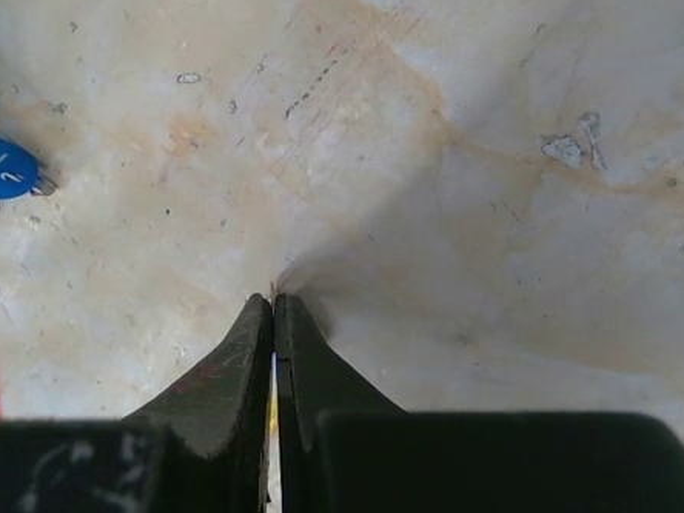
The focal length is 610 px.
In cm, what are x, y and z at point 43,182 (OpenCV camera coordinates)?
(-8.6, -2.1, 16.6)

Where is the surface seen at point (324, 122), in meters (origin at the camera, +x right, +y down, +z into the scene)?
(-0.004, -0.030, 0.136)

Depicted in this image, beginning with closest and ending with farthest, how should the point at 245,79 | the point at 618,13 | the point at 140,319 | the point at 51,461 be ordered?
the point at 51,461
the point at 618,13
the point at 245,79
the point at 140,319

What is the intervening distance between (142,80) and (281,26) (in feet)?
0.132

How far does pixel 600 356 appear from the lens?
0.138 metres

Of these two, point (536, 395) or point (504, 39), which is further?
point (536, 395)

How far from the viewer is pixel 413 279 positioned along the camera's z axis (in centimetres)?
14.5

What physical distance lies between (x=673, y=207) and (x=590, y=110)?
2.5cm

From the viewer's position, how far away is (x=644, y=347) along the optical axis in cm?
13.5

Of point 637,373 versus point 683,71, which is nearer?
point 683,71

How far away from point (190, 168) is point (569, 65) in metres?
0.090

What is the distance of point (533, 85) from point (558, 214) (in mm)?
27

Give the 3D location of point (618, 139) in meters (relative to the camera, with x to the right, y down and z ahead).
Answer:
(0.053, -0.023, 0.120)

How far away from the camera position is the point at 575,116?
120mm

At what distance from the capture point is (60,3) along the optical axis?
143 millimetres

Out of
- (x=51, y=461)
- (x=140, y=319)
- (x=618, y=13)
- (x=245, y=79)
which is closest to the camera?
(x=51, y=461)

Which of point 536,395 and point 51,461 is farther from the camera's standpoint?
point 536,395

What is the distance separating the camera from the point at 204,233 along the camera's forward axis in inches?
6.21

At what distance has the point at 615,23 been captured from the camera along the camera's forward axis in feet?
0.366

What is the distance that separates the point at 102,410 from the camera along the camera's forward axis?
199 mm

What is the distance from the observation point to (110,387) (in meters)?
0.193

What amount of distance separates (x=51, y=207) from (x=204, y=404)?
0.118 meters

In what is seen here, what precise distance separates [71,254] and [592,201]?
0.463 ft
